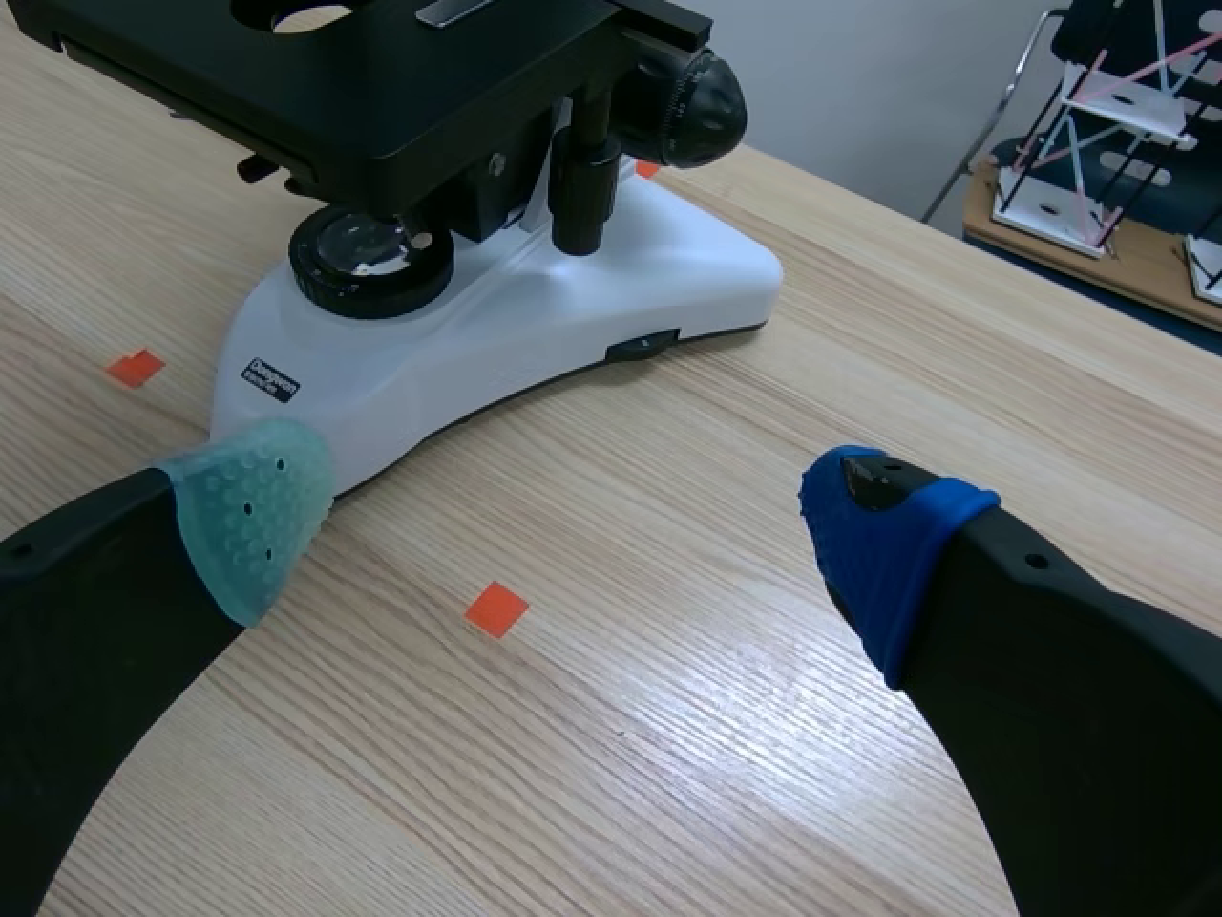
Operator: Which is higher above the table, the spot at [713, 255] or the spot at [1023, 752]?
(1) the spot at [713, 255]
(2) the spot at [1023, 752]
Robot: (2)
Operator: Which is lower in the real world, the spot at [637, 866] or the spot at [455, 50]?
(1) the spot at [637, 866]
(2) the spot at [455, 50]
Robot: (1)
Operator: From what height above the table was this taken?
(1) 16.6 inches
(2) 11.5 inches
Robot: (2)
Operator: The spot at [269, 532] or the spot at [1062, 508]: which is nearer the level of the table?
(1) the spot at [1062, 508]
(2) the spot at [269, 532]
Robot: (1)
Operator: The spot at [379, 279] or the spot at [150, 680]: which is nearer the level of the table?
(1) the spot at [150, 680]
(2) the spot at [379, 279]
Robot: (2)
